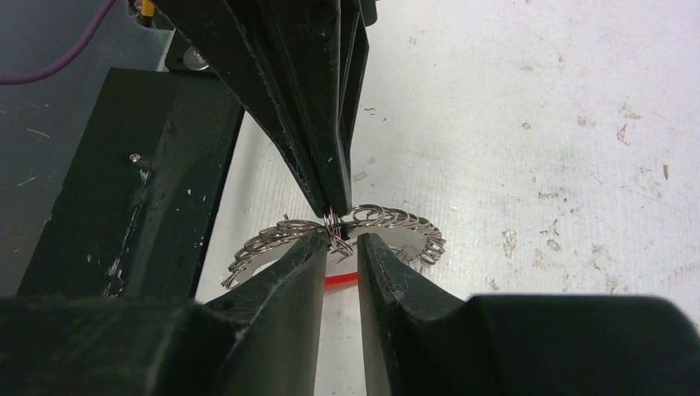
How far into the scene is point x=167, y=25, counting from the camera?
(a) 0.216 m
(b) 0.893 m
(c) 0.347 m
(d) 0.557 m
(c)
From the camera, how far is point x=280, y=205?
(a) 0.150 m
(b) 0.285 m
(b)
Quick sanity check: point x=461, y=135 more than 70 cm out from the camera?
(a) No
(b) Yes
(a)
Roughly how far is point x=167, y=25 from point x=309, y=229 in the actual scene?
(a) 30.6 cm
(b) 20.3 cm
(a)
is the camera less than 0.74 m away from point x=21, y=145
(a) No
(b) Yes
(b)
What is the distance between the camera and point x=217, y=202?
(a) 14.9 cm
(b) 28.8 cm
(b)
